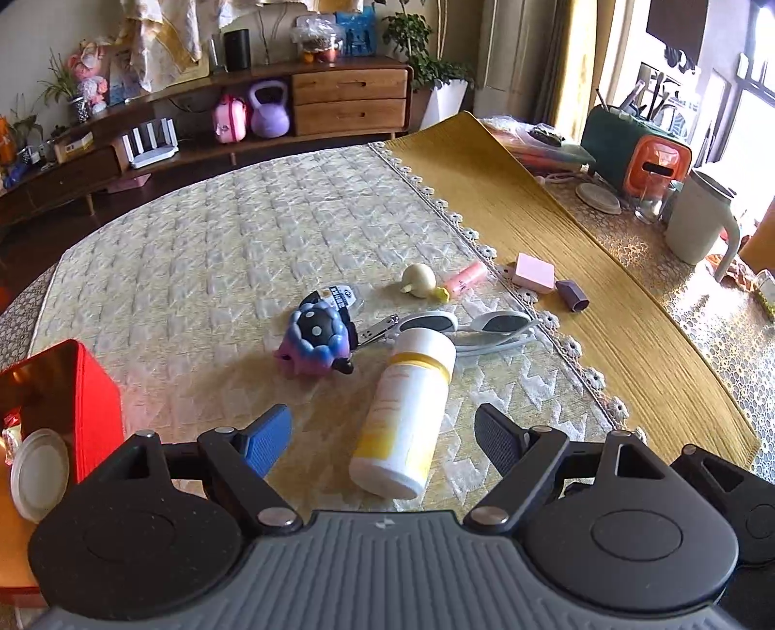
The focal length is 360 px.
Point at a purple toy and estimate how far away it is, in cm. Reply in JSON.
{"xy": [316, 342], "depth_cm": 23.3}
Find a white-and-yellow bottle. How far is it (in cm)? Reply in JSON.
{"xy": [396, 445], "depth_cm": 18.5}
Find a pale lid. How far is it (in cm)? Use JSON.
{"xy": [426, 342], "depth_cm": 23.3}
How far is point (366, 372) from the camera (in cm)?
26.8
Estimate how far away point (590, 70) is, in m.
1.110
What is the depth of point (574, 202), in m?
0.483
